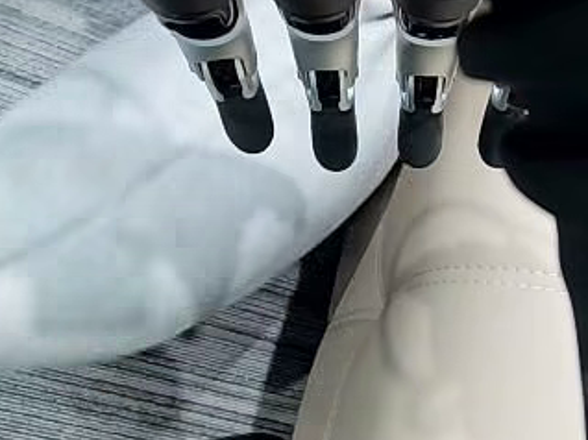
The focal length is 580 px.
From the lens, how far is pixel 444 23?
136mm

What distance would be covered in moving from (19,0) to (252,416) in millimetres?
481

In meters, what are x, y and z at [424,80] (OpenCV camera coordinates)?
(0.036, -0.038, 0.162)

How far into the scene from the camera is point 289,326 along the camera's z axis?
24.81 inches

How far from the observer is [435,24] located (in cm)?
13.8

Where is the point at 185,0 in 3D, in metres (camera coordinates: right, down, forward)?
(-0.019, -0.039, 0.113)

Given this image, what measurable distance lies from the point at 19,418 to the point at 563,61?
62.5 centimetres

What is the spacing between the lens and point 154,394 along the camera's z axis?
0.593 m

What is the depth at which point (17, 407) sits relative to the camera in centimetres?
57.1

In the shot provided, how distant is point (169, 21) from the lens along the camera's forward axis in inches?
5.34

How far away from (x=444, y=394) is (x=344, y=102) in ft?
0.425

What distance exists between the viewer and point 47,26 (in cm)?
64.1

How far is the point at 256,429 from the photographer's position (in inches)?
24.34
